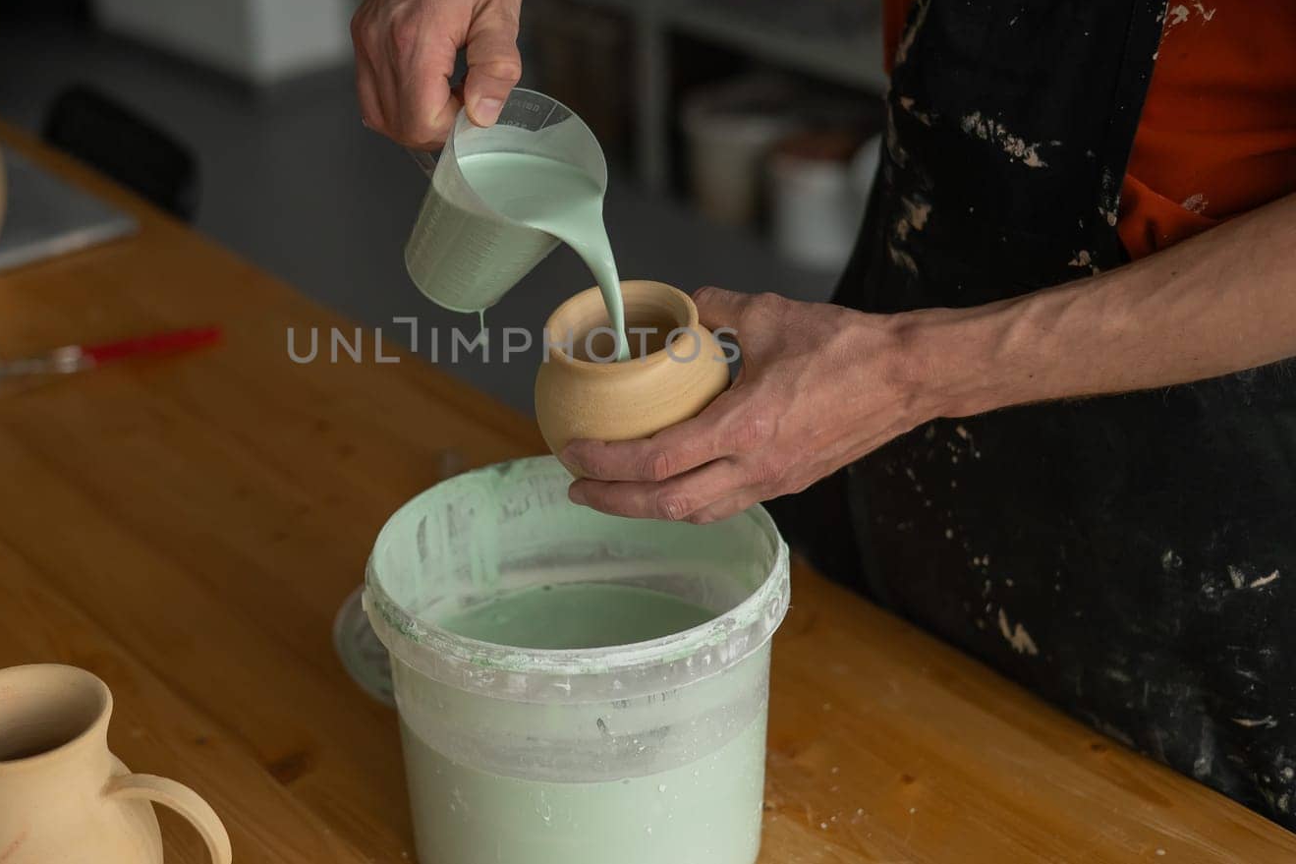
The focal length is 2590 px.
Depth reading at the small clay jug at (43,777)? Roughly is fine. roughly 986 millimeters
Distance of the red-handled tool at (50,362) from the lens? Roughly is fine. roughly 1454 millimeters
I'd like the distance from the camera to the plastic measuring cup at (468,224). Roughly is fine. roughly 1101 millimeters
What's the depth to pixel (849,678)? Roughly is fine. roughly 1178 millimeters
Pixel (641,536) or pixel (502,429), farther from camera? pixel (502,429)
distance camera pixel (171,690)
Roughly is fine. roughly 1186 millimeters
